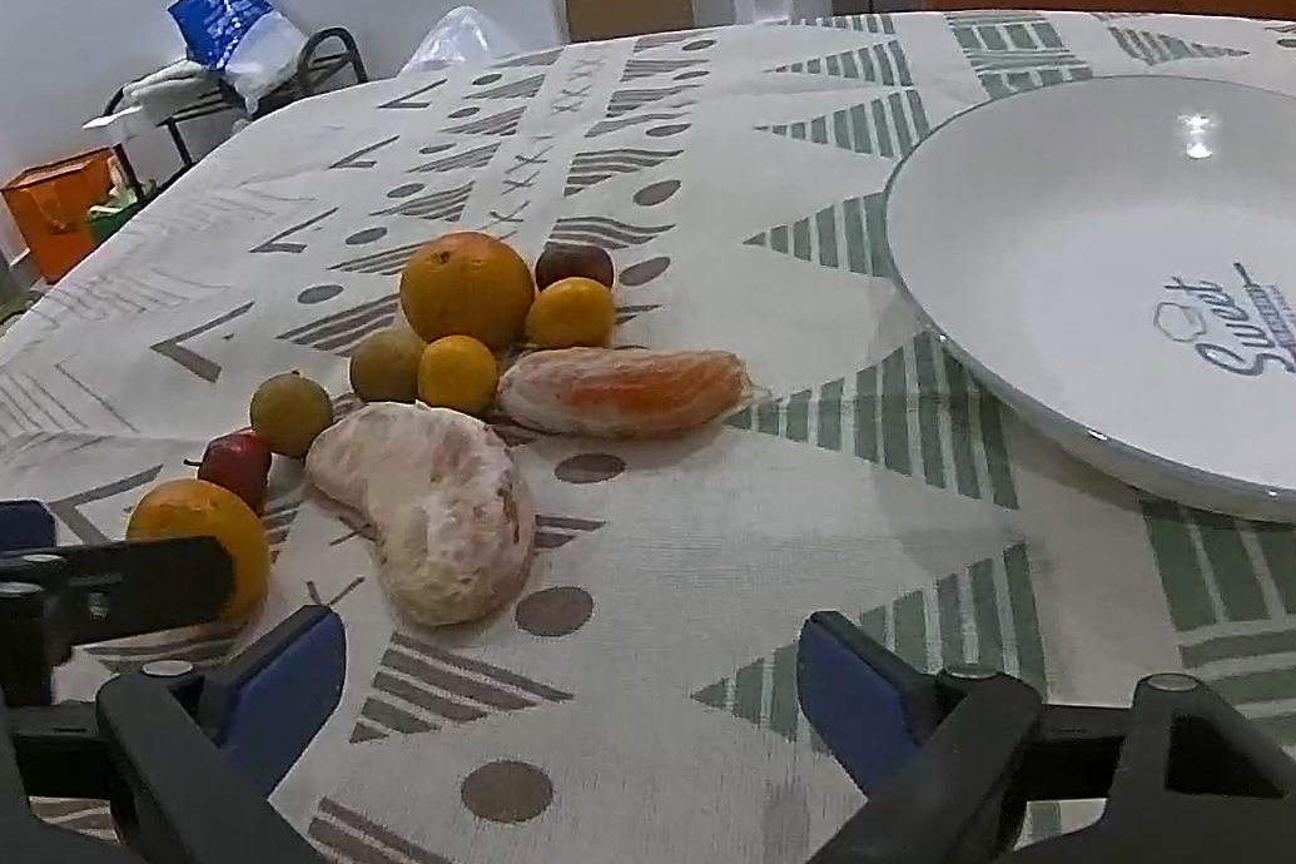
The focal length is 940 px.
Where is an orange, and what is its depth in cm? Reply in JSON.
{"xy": [467, 281], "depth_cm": 29.1}
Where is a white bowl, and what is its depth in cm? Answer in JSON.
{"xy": [1212, 287], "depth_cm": 23.4}
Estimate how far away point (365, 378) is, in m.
0.288
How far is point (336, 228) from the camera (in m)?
0.408
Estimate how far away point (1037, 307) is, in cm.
24.6
